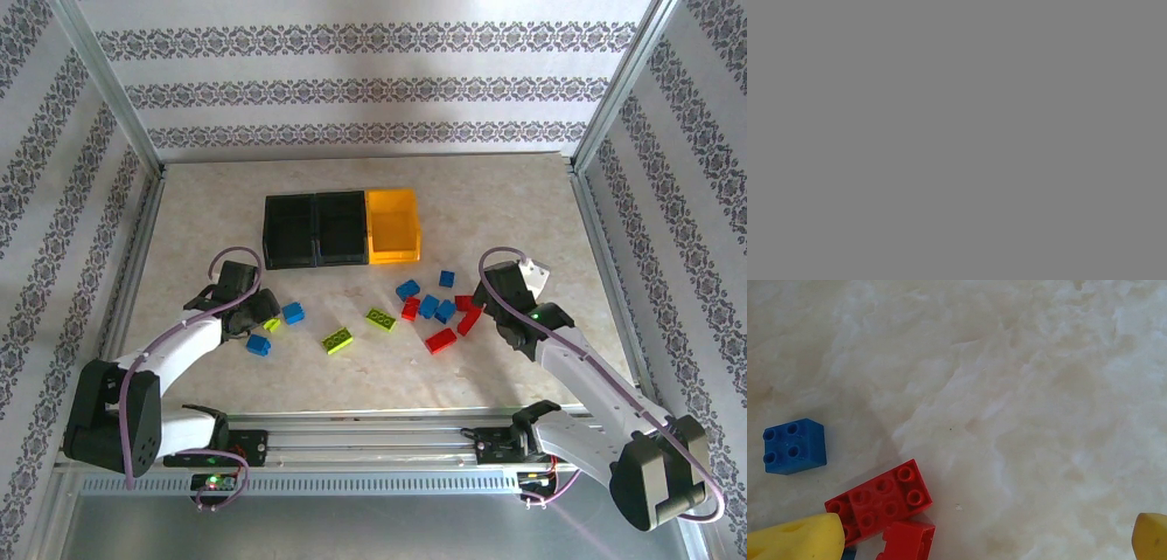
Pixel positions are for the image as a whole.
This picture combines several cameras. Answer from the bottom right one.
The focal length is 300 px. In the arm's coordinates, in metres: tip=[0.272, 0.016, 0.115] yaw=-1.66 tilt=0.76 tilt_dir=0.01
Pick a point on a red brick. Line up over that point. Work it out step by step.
Red brick: pixel (882, 499)
Where the gripper would land: (1002, 518)
Offset right in the picture ≈ -0.074 m
Offset up in the picture ≈ 0.011 m
Picture right, in the arm's axes = (cos(yaw), sin(yaw)) = (cos(-1.66), sin(-1.66)) = (-0.089, -0.996)
Picture up, in the arm's axes = (-sin(yaw), cos(yaw)) = (0.996, -0.089)
Move = offset right * picture right + offset up * picture up = -0.074 * (-0.089, -0.996) + 0.011 * (0.996, -0.089) = (0.018, 0.073) m
Target = tip + move = (0.272, 0.016) + (0.018, 0.073) = (0.290, 0.089) m
Distance to move = sqrt(0.018^2 + 0.073^2) = 0.075 m
Lined up before moving (within 0.02 m)? 0.075 >= 0.02, so no
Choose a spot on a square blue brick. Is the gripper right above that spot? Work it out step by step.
Square blue brick: pixel (795, 446)
Where the gripper would land: (1002, 518)
Offset right in the picture ≈ -0.137 m
Offset up in the picture ≈ 0.046 m
Picture right, in the arm's axes = (cos(yaw), sin(yaw)) = (cos(-1.66), sin(-1.66)) = (-0.089, -0.996)
Picture up, in the arm's axes = (-sin(yaw), cos(yaw)) = (0.996, -0.089)
Move = offset right * picture right + offset up * picture up = -0.137 * (-0.089, -0.996) + 0.046 * (0.996, -0.089) = (0.058, 0.132) m
Target = tip + move = (0.272, 0.016) + (0.058, 0.132) = (0.330, 0.148) m
Distance to move = sqrt(0.058^2 + 0.132^2) = 0.144 m
Lined up (within 0.02 m)? 0.144 >= 0.02, so no
